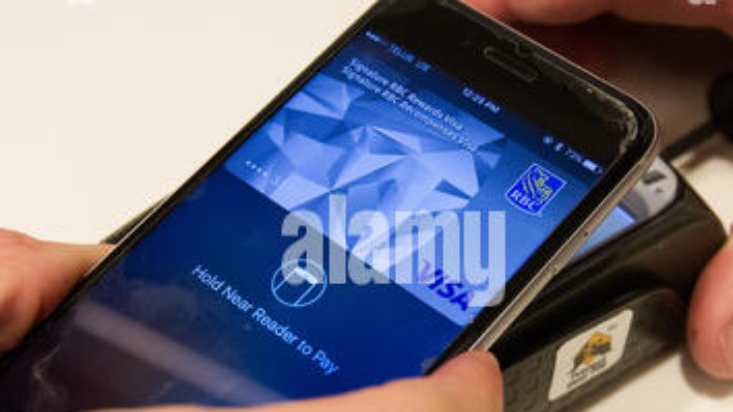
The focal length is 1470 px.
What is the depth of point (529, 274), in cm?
24.3
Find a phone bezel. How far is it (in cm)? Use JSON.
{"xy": [500, 36], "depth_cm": 26.7}
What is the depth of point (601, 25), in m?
0.321
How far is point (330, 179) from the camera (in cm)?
25.5
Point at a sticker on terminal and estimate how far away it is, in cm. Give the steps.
Position in the image: (589, 355)
Endpoints: (549, 392), (632, 313)
Apparent span = sqrt((632 - 549)^2 + (392 - 313)^2) = 115 px
True span: about 2.1 cm
Distance from the camera = focal length * true span / apparent span = 1470 * 2.1 / 115 = 26.8 cm
